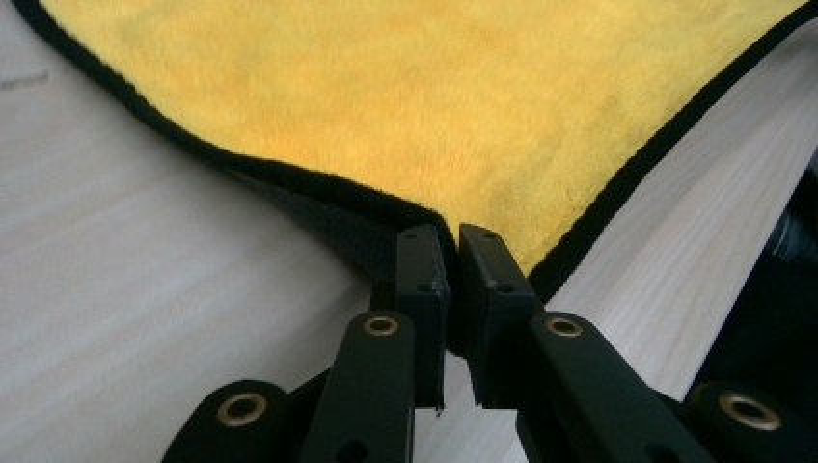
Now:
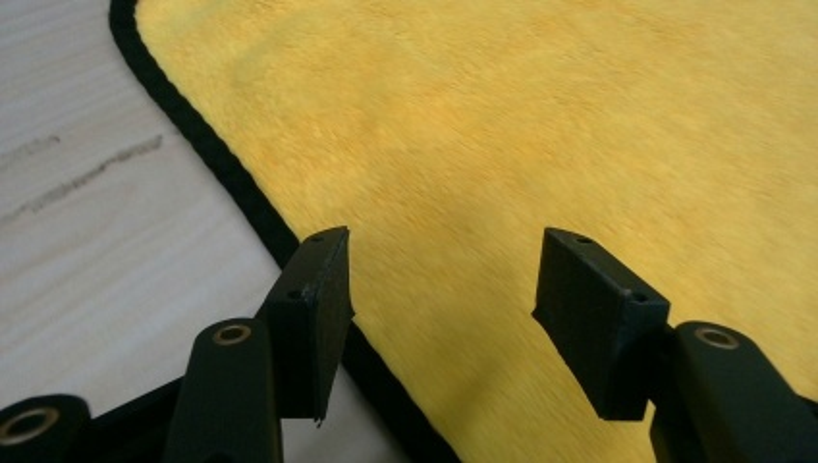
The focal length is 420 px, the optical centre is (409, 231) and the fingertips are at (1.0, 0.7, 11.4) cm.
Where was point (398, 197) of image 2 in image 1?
[261, 130]
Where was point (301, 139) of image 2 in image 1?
[182, 82]
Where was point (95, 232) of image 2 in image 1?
out of view
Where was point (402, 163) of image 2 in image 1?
[266, 106]
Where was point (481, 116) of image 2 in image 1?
[337, 80]
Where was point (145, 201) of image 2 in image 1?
[27, 120]
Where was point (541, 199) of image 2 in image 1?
[377, 139]
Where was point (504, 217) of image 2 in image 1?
[346, 149]
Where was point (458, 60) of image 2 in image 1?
[323, 40]
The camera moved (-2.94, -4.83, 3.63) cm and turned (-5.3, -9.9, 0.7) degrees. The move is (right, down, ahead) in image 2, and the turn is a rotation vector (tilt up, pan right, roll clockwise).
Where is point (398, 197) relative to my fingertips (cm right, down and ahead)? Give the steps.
Match in image 1: (261, 130)
Lens distortion: small
Corrected for the turn = (261, 130) rotated by (5.3, 9.9, -0.7) degrees = (335, 95)
Shift in y = 95 - 197 = -102 px
Pixels from centre = 95 - 231 = -136 px
Depth = (focal length * move down - pixels from centre * move ahead) / shift = (420 * (-4.83) - (-136) * 3.63) / (-102) = (-2028.6 - (-493.68)) / (-102) = -1534.92 / (-102) = 15.0 cm
Right of the camera = (x - centre x) * depth / focal length = (398 - 409) * 15.0 / 420 = -0.4 cm
Down from the camera = (y - centre y) * depth / focal length = (197 - 231) * 15.0 / 420 = -1.2 cm
From the fingertips = (right, down, depth) - fingertips = (-0.4, -1.2, 15.0) - (1.0, 0.7, 11.4) = (-1.4, -1.9, 3.6) cm
Would the fingertips close on that exact spot? no
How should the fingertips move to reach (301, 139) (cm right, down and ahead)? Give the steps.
Match in image 1: (182, 82)
Lens distortion: small
Corrected for the turn = (182, 82) rotated by (5.3, 9.9, -0.7) degrees = (260, 52)
Shift in y = 52 - 139 = -87 px
Pixels from centre = 52 - 231 = -179 px
Depth = (focal length * move down - pixels from centre * move ahead) / shift = (420 * (-4.83) - (-179) * 3.63) / (-87) = (-2028.6 - (-649.77)) / (-87) = -1378.83 / (-87) = 15.8 cm
Right of the camera = (x - centre x) * depth / focal length = (301 - 409) * 15.8 / 420 = -4.1 cm
Down from the camera = (y - centre y) * depth / focal length = (139 - 231) * 15.8 / 420 = -3.5 cm
From the fingertips = (right, down, depth) - fingertips = (-4.1, -3.5, 15.8) - (1.0, 0.7, 11.4) = (-5.1, -4.2, 4.4) cm
Would the fingertips close on that exact spot? no
